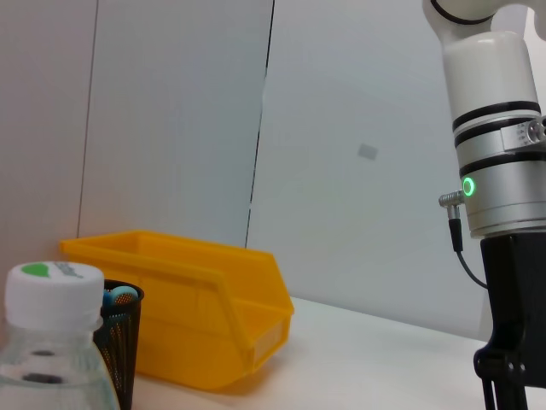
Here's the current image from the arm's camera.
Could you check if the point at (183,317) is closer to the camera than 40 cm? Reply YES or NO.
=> NO
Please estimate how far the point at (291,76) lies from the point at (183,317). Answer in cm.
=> Around 53.2 cm, point to point.
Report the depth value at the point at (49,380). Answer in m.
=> Its depth is about 0.175 m.
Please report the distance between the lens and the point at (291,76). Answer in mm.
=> Roughly 895 mm from the viewpoint.
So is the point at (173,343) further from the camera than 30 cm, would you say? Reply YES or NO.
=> YES
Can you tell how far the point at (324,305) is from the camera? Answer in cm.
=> Close to 87.9 cm.
